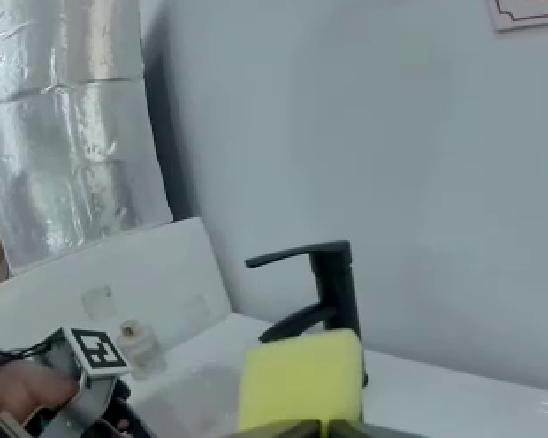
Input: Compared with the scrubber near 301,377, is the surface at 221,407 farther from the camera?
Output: Yes.
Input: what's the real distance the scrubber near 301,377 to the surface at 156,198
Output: 23.4 in.
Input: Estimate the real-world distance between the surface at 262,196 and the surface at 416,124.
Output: 11.3 in.
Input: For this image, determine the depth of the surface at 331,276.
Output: 10.1 in.
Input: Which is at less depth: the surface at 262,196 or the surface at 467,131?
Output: The surface at 467,131.
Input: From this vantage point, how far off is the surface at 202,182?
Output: 25.4 in.
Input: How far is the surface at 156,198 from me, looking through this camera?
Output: 24.2 in.
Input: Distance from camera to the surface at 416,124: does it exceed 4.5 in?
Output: Yes.
